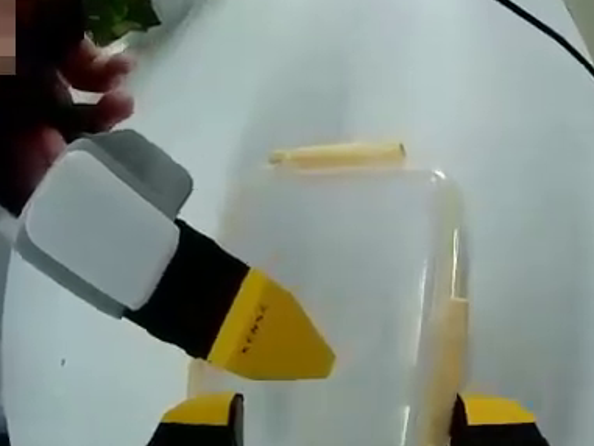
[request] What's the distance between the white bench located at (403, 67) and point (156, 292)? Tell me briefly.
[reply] 23.5 cm
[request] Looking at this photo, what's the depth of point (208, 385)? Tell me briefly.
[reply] Depth: 22.4 cm.
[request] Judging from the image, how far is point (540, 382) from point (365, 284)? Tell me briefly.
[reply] I'd say 11.8 cm.
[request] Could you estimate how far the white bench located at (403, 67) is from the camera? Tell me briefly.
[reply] I'd say 22.6 cm.
